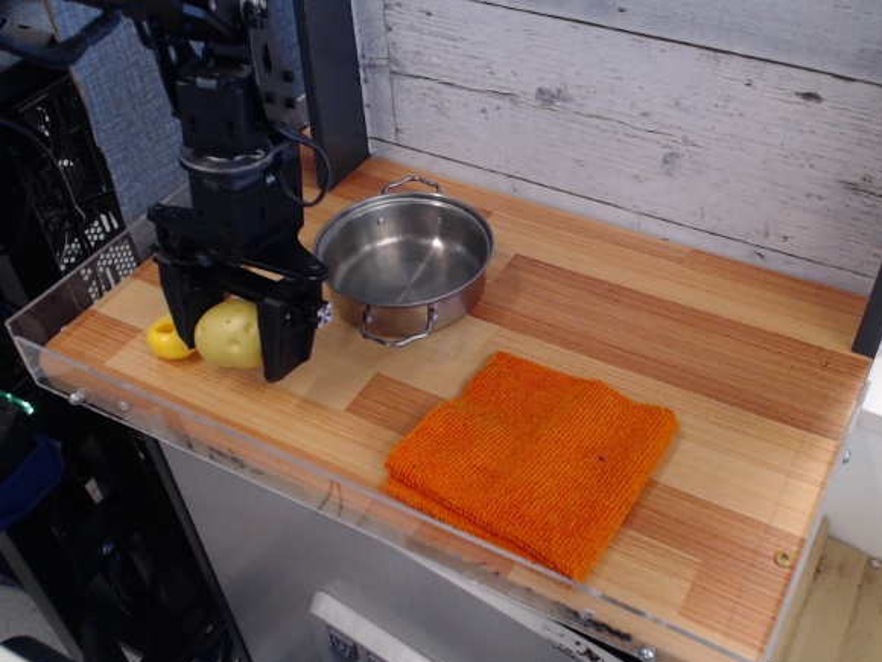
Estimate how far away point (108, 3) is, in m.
0.328
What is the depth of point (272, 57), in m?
0.384
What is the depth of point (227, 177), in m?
0.391
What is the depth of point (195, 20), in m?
0.331
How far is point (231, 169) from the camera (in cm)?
38.9
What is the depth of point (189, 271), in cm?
44.8
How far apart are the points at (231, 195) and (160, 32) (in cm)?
7.0
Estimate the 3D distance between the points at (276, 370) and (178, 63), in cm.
14.3
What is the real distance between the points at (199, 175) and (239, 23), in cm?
6.9
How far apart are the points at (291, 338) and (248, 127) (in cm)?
9.7
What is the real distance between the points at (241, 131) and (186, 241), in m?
0.084
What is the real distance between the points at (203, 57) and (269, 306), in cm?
11.0
